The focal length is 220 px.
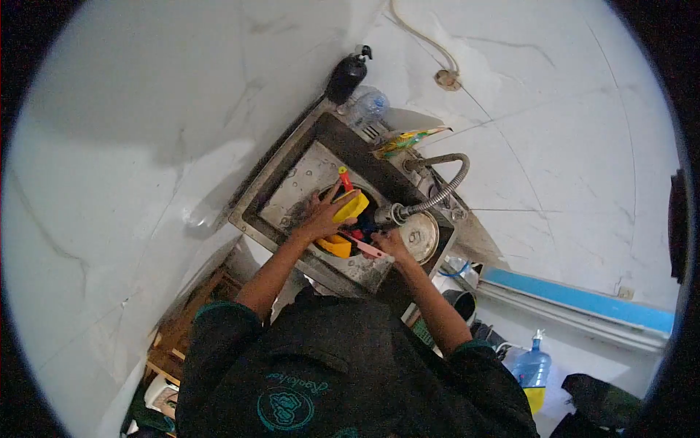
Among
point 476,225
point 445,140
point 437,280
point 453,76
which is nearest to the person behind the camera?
point 453,76

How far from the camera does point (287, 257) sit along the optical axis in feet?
1.55

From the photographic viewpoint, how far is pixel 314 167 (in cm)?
72.9

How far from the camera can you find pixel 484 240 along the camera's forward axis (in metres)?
0.82

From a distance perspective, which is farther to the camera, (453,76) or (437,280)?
(437,280)

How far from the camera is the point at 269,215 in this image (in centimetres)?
69.6

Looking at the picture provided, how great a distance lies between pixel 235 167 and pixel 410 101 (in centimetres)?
41.2

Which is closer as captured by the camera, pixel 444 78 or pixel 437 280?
pixel 444 78

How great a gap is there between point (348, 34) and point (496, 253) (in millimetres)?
986

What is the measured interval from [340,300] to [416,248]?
0.28 m

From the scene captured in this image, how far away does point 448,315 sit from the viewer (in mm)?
389

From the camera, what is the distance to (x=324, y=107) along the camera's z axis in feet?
1.78

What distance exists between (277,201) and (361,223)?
292 millimetres

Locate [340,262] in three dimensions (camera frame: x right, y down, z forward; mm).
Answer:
(-14, 129, 805)

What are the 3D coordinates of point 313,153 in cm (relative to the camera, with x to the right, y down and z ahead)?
(-10.5, -24.4, 71.7)

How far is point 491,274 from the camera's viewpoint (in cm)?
145.1

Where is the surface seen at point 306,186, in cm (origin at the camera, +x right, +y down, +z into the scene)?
(-12.5, -13.2, 72.6)

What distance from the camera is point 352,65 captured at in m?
0.40

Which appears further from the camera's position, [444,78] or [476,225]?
[476,225]

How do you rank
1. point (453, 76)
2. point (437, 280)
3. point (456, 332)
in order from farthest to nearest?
1. point (437, 280)
2. point (456, 332)
3. point (453, 76)

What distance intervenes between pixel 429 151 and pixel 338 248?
363mm

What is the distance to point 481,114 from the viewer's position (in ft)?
1.16

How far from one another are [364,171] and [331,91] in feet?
0.99
